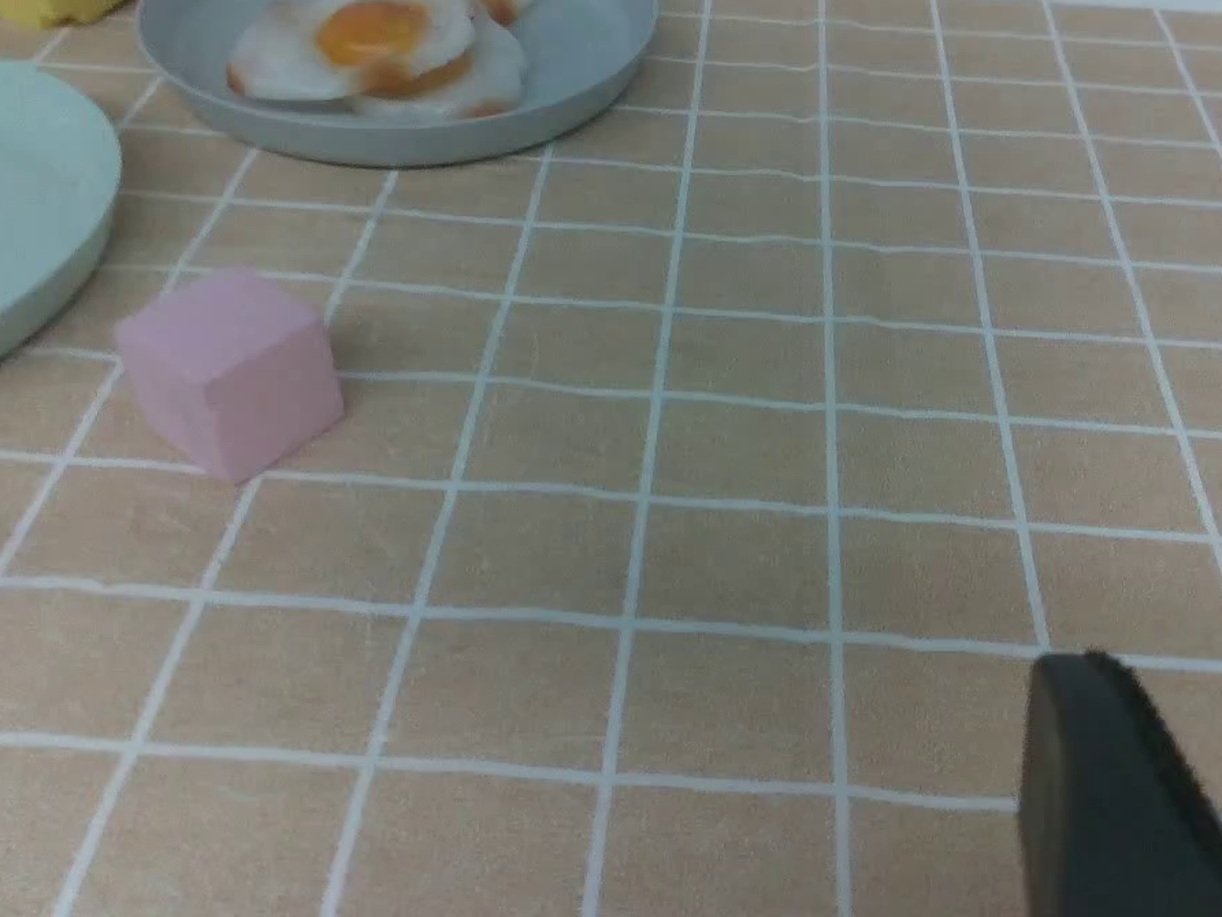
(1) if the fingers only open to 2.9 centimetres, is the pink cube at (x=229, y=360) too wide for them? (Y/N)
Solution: Y.
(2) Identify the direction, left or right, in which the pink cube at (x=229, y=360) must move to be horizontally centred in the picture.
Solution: Right.
